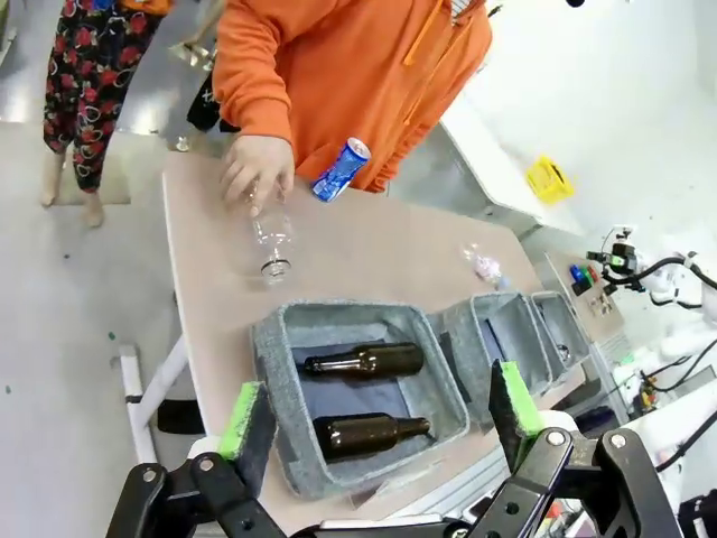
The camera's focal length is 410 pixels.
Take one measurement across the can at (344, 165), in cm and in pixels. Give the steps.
Actual size ≈ 13.4 cm
Edges: (319, 198), (363, 143)
Apparent size = √((363 − 319)² + (198 − 143)²) = 70 px
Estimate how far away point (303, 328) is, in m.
0.558
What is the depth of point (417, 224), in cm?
95.7
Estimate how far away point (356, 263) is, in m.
0.736
